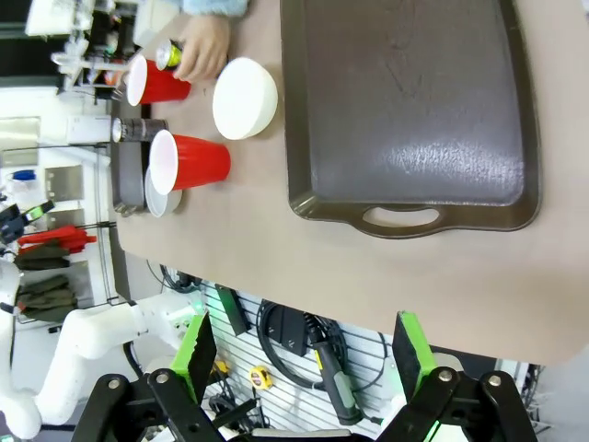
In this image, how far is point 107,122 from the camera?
11.529ft

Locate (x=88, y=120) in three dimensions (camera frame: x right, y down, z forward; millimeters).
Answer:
(-2546, -1308, 3345)

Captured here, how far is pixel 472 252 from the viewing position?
0.962 ft

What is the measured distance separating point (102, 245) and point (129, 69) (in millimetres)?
3709

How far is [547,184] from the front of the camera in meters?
0.23

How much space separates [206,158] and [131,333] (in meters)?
0.63

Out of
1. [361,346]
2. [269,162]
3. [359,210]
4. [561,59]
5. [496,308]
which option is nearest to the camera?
[561,59]

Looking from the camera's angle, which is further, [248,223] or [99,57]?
[99,57]

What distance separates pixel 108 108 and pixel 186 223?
3.91 metres

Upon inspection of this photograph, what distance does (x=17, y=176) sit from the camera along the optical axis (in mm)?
2841

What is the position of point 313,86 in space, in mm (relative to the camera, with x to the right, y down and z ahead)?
(18, -178, 393)

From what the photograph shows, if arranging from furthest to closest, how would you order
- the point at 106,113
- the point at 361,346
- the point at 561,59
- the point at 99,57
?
the point at 106,113, the point at 99,57, the point at 361,346, the point at 561,59

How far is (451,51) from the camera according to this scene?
10.69 inches

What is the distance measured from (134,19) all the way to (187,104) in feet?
7.90

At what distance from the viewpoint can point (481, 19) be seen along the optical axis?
0.797 ft

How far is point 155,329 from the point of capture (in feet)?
2.97

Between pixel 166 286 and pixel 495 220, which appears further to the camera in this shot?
pixel 166 286

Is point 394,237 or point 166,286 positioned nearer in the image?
point 394,237

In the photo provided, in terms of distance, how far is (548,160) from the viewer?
230 mm

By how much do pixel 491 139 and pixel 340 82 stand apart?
0.19 m

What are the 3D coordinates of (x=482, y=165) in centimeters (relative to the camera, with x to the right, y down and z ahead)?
(17.0, -5.8, 27.4)

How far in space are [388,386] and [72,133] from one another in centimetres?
416.5

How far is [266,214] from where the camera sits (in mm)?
488
